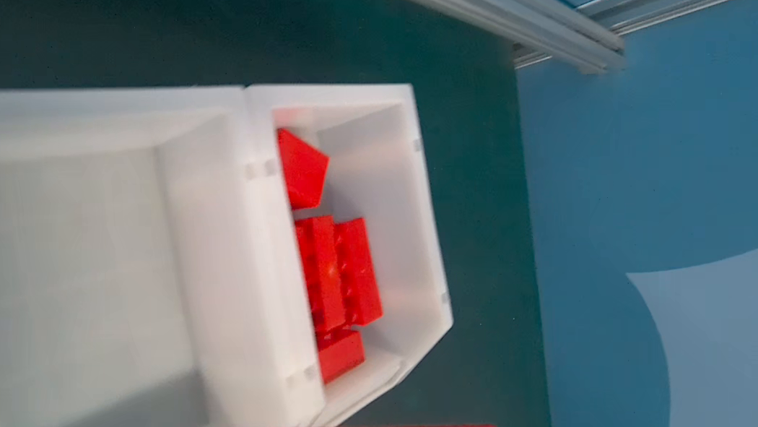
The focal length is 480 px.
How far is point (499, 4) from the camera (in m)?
0.372
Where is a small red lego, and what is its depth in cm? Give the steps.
Pixel: (304, 161)
Endpoints: (300, 139), (313, 207)
Size in pixels = √((313 − 300)² + (207 − 139)²) = 69 px
True size ≈ 3.8 cm
Depth = focal length × true size ÷ size in pixels = 480 × 3.8 ÷ 69 = 26.4 cm
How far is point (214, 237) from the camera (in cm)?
22.5
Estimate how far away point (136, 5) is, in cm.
25.4
